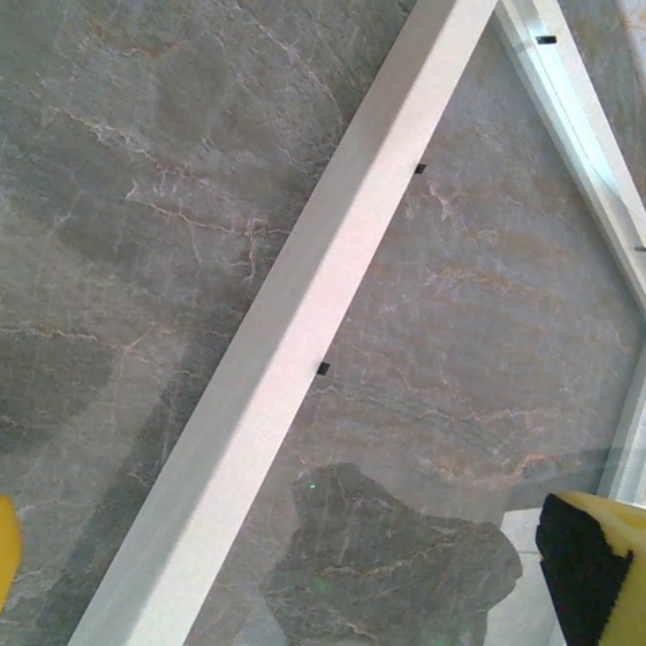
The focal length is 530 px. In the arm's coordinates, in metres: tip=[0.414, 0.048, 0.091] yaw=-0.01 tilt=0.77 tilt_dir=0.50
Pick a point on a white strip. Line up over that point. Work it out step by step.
White strip: at (163, 571)
Where the gripper would land: (105, 425)
Offset right in the image ≈ 0.005 m
Offset up in the image ≈ -0.037 m
Image right, in the arm's axes = (cos(yaw), sin(yaw)) = (cos(-0.01), sin(-0.01)) = (1.000, -0.010)
Image up, in the arm's axes = (-sin(yaw), cos(yaw)) = (0.010, 1.000)
Move = offset right · image right + offset up · image up = 0.005 · (1.000, -0.010) + (-0.037) · (0.010, 1.000) = (0.005, -0.037) m
Target = tip + move = (0.414, 0.048) + (0.005, -0.037) = (0.419, 0.011) m
Length of the move = √(0.005² + (-0.037)²) = 0.037 m
Lined up to begin with (within 0.02 m)? 0.037 ≥ 0.02, so no
